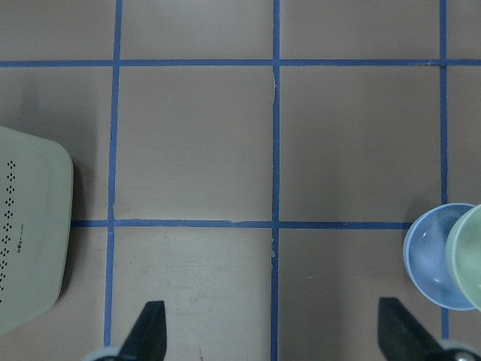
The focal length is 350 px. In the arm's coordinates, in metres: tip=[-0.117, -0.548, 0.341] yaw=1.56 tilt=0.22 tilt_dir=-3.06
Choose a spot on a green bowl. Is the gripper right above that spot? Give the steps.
Green bowl: pixel (463, 244)
Going straight down, the gripper lands at: (258, 245)
Gap right in the picture: about 0.264 m
Gap up in the picture: about 0.000 m
Picture right, in the arm's axes = (cos(yaw), sin(yaw)) = (cos(1.56), sin(1.56)) = (0.011, 1.000)
Picture up, in the arm's axes = (-sin(yaw), cos(yaw)) = (-1.000, 0.011)
Move = gap right * picture right + gap up * picture up = 0.264 * (0.011, 1.000) + 0.000 * (-1.000, 0.011) = (0.003, 0.264) m
Target = tip + move = (-0.117, -0.548) + (0.003, 0.264) = (-0.114, -0.284) m
Distance to move = sqrt(0.003^2 + 0.264^2) = 0.264 m
Lined up (within 0.02 m)? 0.264 >= 0.02, so no
